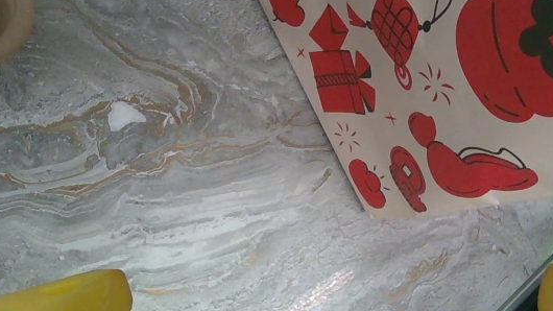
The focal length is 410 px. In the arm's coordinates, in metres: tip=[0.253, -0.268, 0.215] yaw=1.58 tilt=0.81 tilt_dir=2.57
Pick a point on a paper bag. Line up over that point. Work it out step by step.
Paper bag: pixel (463, 28)
Spot straight below the gripper: (176, 245)
Offset right in the image ≈ 0.089 m
Offset up in the image ≈ 0.101 m
Image right, in the arm's axes = (cos(yaw), sin(yaw)) = (cos(1.58), sin(1.58)) = (-0.009, 1.000)
Image up, in the arm's axes = (-sin(yaw), cos(yaw)) = (-1.000, -0.009)
Move = offset right × image right + offset up × image up = 0.089 × (-0.009, 1.000) + 0.101 × (-1.000, -0.009) = (-0.102, 0.088) m
New position = tip + move = (0.253, -0.268) + (-0.102, 0.088) = (0.151, -0.180) m
Length of the move = √((-0.102)² + 0.088²) = 0.135 m
Lined up to begin with (within 0.02 m)? 0.135 ≥ 0.02, so no
